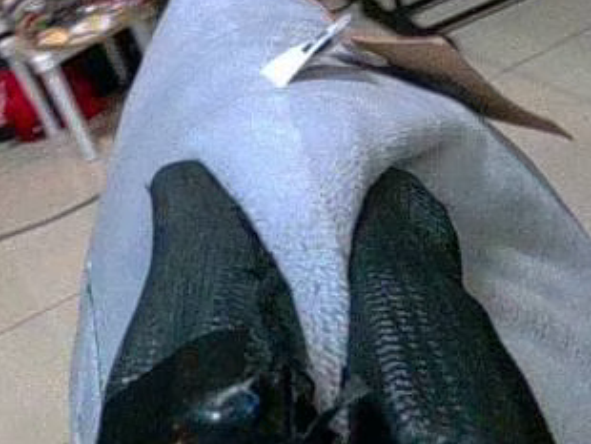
What is the distance between the camera and the small white tag?
11.3cm

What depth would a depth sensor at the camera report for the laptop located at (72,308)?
not in this picture

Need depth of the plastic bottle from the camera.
not in frame

Give a pixel on the grey pillow, and its distance along the optical axis in centimeters.
(344,149), 8.0cm

